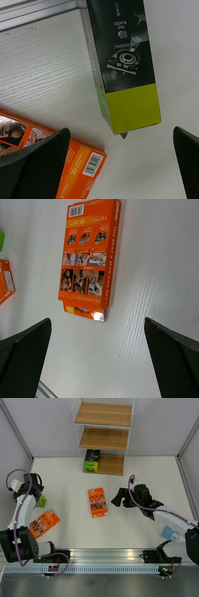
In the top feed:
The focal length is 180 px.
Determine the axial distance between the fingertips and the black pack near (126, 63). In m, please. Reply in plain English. To be level with the black pack near (126, 63), the gripper must still advance 0.067 m.
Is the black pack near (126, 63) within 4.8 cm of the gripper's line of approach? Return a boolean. True
